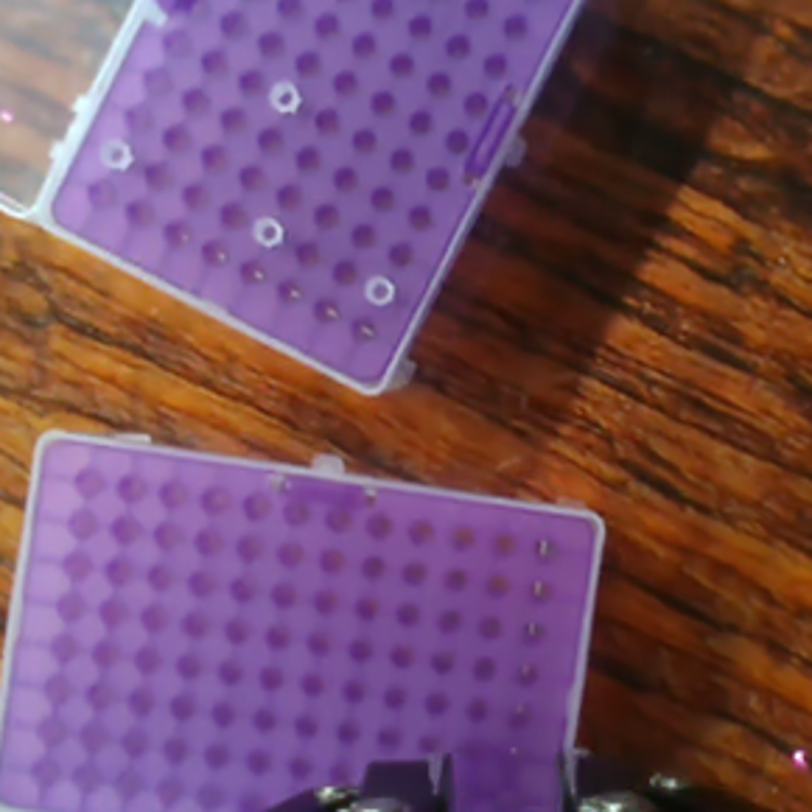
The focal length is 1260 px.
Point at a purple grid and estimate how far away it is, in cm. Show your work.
Position in the image: (287, 625)
Endpoints: (17, 620), (574, 701)
Span in pixels = √((574 − 17)² + (701 − 620)²) = 563 px
Physical span ≈ 12.3 cm
Depth = focal length × physical span ÷ span in pixels = 1260 × 12.3 ÷ 563 = 27.5 cm
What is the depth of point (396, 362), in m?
0.27
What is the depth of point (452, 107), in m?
0.27
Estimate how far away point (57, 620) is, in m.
0.28
